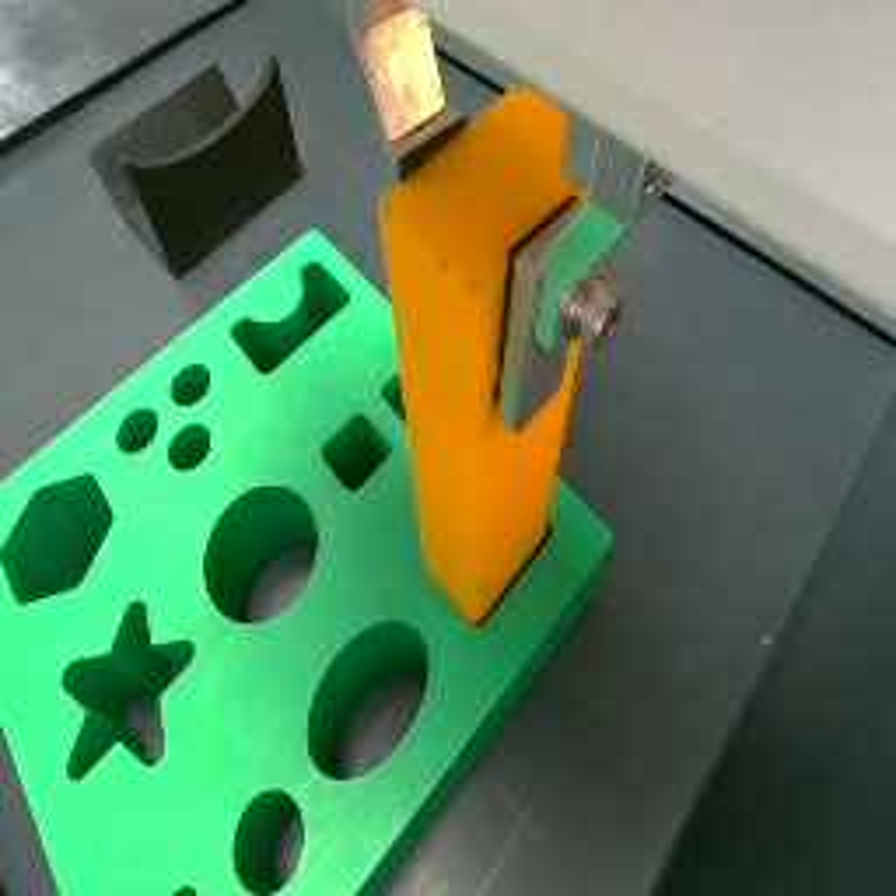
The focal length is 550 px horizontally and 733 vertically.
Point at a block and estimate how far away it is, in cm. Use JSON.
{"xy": [166, 726], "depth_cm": 22.0}
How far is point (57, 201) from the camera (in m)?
0.45
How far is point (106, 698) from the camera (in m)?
0.25
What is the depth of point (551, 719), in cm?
25.9
